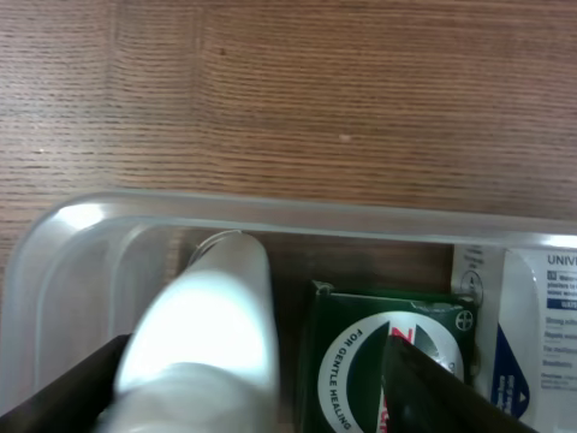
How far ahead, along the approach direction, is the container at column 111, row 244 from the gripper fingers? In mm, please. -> 98 mm
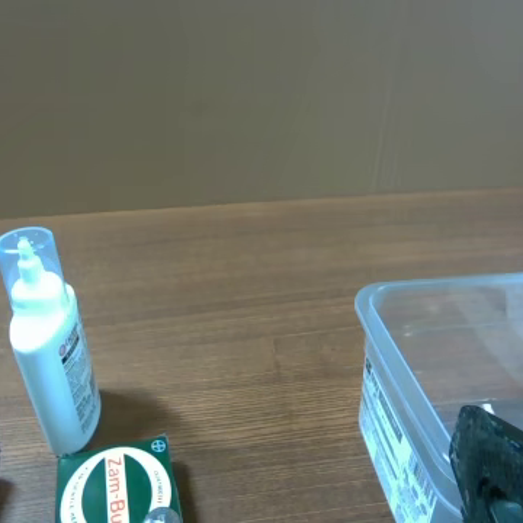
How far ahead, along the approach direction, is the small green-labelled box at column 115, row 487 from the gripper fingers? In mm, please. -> 95 mm
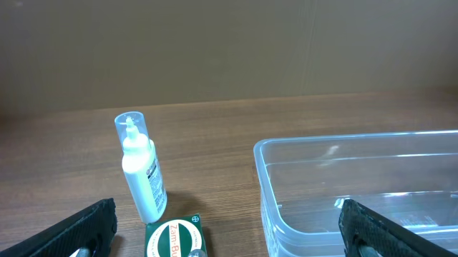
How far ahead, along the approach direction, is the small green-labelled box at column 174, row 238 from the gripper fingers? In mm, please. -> 95 mm
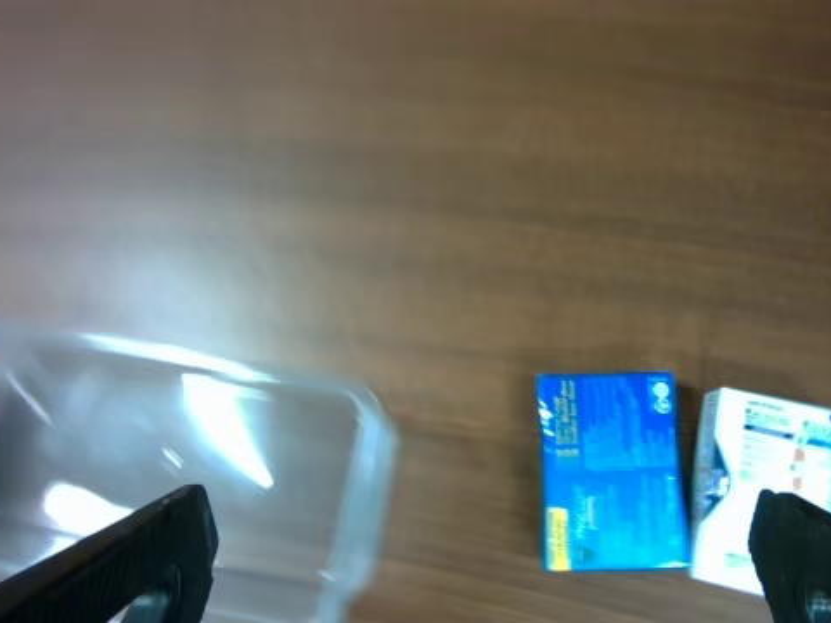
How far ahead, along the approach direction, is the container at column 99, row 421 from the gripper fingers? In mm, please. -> 240 mm
